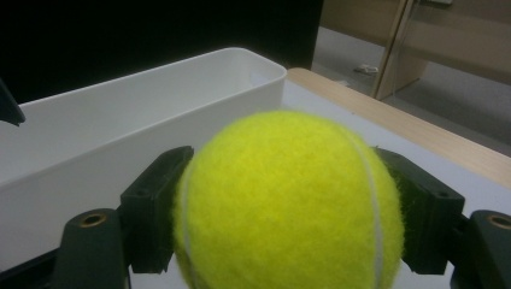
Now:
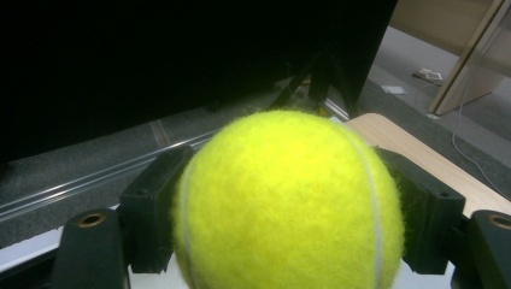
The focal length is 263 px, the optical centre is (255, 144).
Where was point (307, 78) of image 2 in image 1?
hidden
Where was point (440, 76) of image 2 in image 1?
[377, 69]
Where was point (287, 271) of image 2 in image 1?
moved
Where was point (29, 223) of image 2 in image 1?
out of view
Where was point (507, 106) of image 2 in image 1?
[433, 88]
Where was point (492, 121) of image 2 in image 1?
[422, 100]
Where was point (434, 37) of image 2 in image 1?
[363, 33]
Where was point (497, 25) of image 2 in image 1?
[406, 18]
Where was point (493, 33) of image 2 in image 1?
[405, 24]
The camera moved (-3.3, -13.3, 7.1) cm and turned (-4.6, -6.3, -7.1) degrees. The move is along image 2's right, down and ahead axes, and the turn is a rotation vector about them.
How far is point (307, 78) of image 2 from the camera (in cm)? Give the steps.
In image 1: hidden, so can't triangulate
Depth: about 150.2 cm
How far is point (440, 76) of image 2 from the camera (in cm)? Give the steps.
In image 1: (377, 69)
Lens distortion: small
Corrected for the turn = (377, 69) rotated by (4.6, 6.3, 7.1) degrees = (429, 59)
Parallax in y = 59 - 76 = -17 px
Pixels from centre = 59 - 144 = -85 px
Depth = (focal length * move down - pixels from centre * move ahead) / parallax = (263 * (-13.3) - (-85) * 7.1) / (-17) = (-3497.9 - (-603.5)) / (-17) = -2894.4 / (-17) = 170.3 cm
